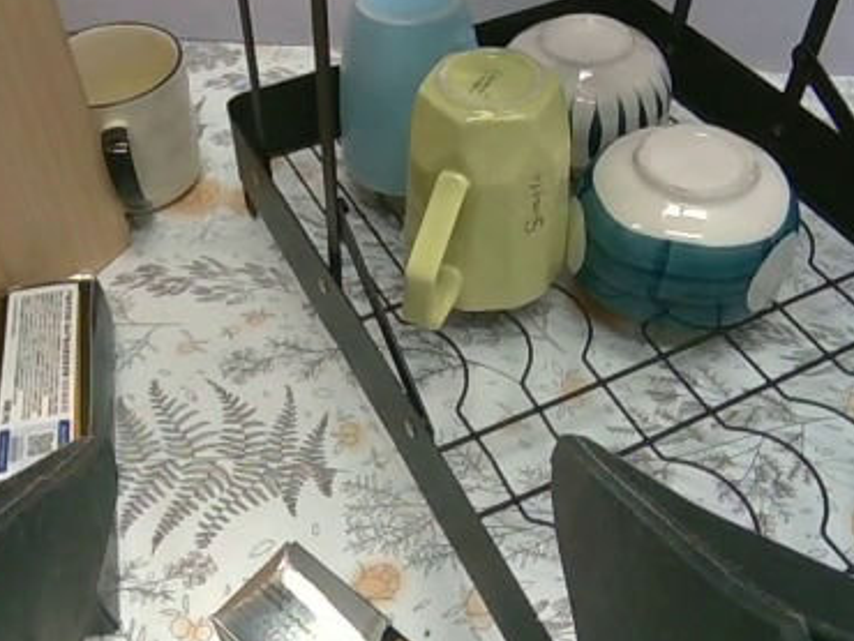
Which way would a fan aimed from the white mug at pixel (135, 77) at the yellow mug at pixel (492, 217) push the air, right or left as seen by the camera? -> right
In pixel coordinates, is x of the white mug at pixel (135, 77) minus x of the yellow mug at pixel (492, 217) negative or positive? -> negative
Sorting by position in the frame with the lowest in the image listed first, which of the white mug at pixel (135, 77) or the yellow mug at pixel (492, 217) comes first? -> the yellow mug
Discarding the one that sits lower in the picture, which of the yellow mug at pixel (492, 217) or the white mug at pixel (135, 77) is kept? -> the white mug
